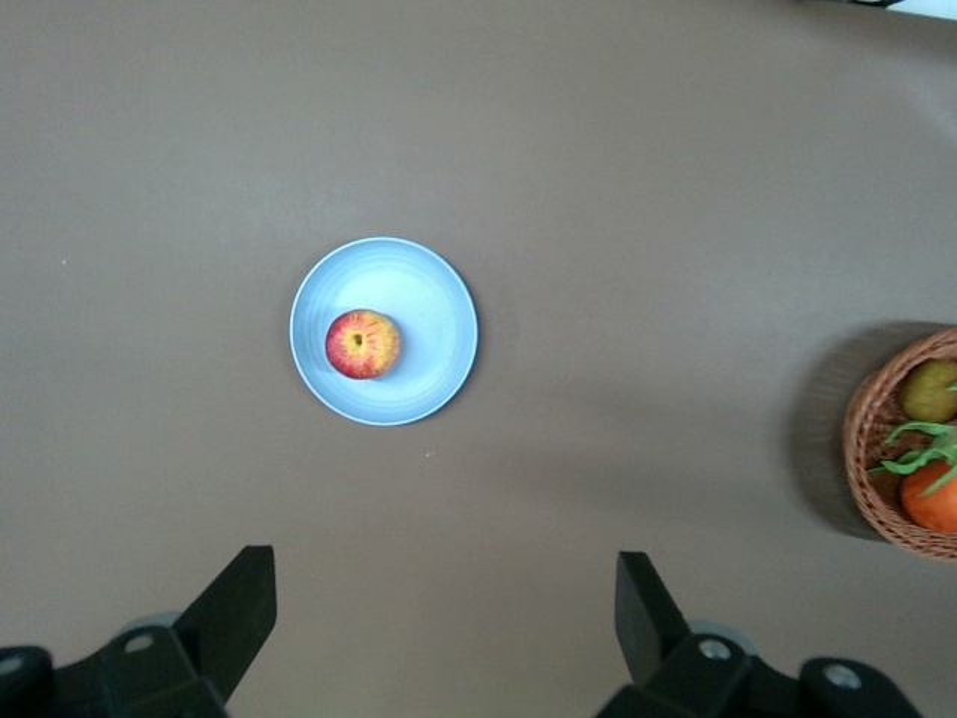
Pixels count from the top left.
Which item is narrower across in real life, the blue plate @ (391, 275) or the apple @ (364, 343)? The apple.
If the blue plate @ (391, 275) stays put, which way does the wicker basket @ (875, 412) go to reach it, right or left? Left.
Determine if the wicker basket @ (875, 412) sits right or left of the apple in the picture. Right.
To drag the blue plate @ (391, 275) across to the wicker basket @ (875, 412), does it go up or down in the image? Down.
